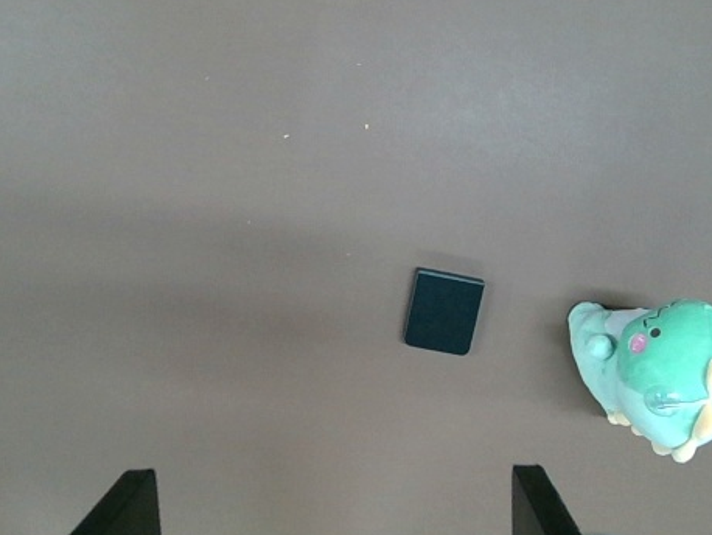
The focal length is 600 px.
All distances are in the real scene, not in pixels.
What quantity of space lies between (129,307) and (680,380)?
543mm

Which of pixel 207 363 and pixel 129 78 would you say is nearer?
pixel 129 78

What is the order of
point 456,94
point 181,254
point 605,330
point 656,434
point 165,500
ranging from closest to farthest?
1. point 656,434
2. point 605,330
3. point 456,94
4. point 181,254
5. point 165,500

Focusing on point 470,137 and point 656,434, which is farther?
point 470,137

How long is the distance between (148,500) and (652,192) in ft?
1.970

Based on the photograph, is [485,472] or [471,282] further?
[485,472]

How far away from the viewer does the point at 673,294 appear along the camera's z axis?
630mm

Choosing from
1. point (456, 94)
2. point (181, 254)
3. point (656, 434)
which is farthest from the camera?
point (181, 254)

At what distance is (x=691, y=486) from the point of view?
670mm

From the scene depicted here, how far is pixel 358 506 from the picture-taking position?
0.696 meters

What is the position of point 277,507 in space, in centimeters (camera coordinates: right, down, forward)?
(-9.0, 27.8, 70.2)

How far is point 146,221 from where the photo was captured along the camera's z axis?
0.645 meters

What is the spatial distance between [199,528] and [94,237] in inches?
14.04

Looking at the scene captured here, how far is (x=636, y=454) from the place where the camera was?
66.7 centimetres

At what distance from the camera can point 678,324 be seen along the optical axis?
480mm

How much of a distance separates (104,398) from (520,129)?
21.28 inches

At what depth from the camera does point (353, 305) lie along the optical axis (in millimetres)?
651

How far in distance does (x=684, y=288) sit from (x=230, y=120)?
0.510 meters

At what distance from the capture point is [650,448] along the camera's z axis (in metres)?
0.664

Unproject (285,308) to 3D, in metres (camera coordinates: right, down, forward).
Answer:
(-0.076, 0.044, 0.656)

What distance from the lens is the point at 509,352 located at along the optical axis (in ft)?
2.138

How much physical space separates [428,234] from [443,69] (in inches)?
6.61

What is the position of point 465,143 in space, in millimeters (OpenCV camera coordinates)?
(113, -127, 612)
